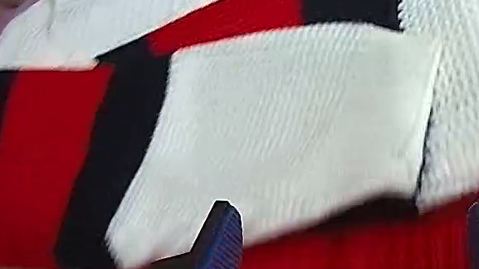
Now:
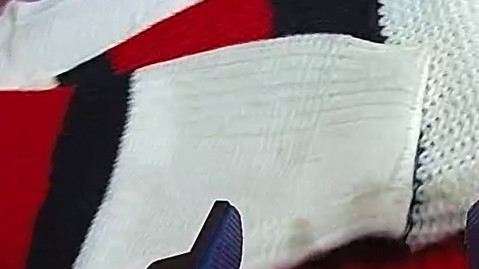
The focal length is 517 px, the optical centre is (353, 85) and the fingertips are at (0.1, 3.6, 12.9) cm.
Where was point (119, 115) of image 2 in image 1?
[158, 93]
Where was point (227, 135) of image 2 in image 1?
[253, 112]
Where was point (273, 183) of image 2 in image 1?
[293, 154]
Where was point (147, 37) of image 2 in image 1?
[183, 24]
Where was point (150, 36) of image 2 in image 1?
[187, 22]
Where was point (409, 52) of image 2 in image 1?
[423, 41]
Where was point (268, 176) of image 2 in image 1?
[288, 148]
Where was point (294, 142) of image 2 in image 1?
[314, 118]
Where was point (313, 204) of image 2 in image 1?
[329, 171]
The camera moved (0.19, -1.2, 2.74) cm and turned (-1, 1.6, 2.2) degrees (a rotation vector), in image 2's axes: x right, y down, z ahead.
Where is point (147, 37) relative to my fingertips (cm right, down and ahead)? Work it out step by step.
Same point in image 1: (183, 24)
Lens distortion: too large to triangulate
Depth: about 26.8 cm
Right of the camera: about -11.3 cm
Down from the camera: about -2.6 cm
From the fingertips = (right, down, depth) - fingertips = (-11.3, -2.6, 26.8) - (0.1, 3.6, 12.9) = (-11.4, -6.2, 13.9) cm
Between the fingers? no
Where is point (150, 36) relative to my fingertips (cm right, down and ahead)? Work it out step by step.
Same point in image 1: (187, 22)
Lens distortion: too large to triangulate
Depth: about 26.8 cm
Right of the camera: about -11.1 cm
Down from the camera: about -2.7 cm
From the fingertips = (right, down, depth) - fingertips = (-11.1, -2.7, 26.8) - (0.1, 3.6, 12.9) = (-11.2, -6.3, 13.9) cm
Between the fingers? no
